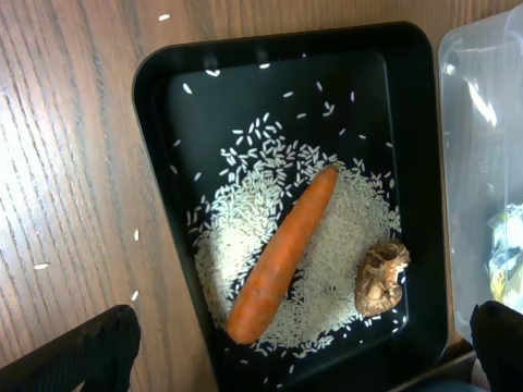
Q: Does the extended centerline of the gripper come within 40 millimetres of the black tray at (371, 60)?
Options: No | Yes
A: No
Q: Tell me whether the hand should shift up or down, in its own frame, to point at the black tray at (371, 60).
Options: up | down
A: up
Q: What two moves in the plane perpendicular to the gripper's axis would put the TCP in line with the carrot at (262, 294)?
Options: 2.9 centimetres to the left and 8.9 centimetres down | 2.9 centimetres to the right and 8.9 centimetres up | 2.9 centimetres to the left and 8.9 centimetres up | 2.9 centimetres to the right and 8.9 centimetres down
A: 2.9 centimetres to the left and 8.9 centimetres down
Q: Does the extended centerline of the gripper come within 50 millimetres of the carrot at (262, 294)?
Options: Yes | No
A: No
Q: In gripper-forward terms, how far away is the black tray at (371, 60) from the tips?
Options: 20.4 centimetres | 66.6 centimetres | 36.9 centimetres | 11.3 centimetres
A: 20.4 centimetres
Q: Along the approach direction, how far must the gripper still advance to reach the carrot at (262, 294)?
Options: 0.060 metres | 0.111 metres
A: 0.111 metres
